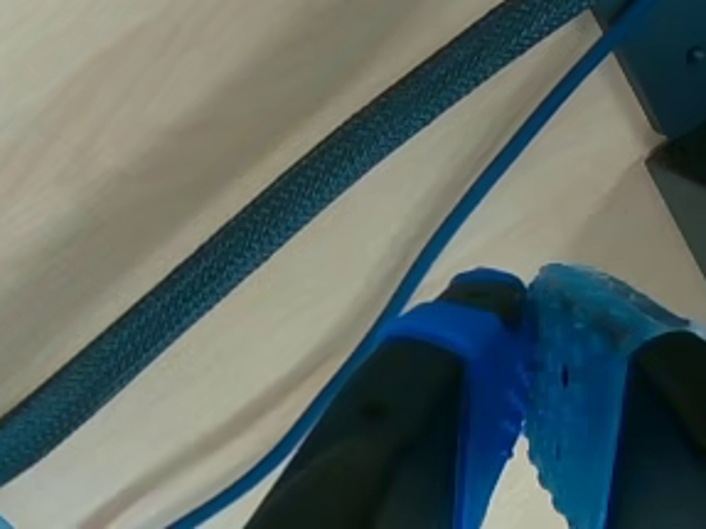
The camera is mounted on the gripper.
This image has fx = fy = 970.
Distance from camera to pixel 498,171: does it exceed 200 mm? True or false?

True.

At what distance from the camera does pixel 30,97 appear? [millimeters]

~270 mm.

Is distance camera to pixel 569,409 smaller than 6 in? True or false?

True.

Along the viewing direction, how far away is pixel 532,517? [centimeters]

~34.4 cm.

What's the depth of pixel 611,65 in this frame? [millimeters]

~297 mm.

